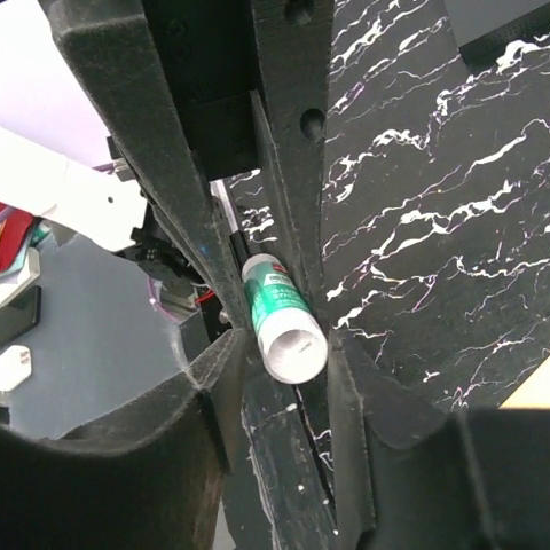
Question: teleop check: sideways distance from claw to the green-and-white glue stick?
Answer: Right 0.2 cm

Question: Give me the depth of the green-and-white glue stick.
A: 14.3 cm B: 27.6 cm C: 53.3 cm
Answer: A

